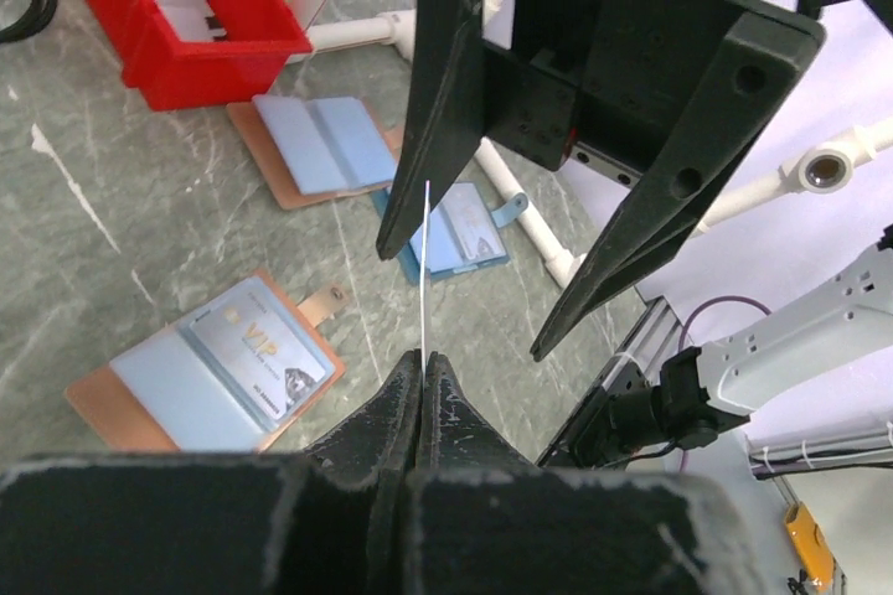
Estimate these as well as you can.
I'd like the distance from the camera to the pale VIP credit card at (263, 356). Depth: 0.37m.
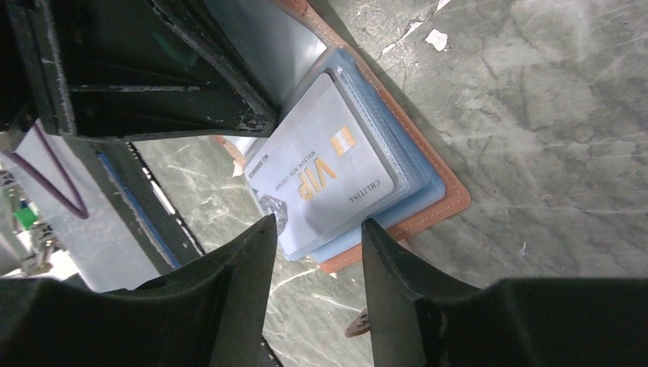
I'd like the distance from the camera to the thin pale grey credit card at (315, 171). Depth: 0.15m.
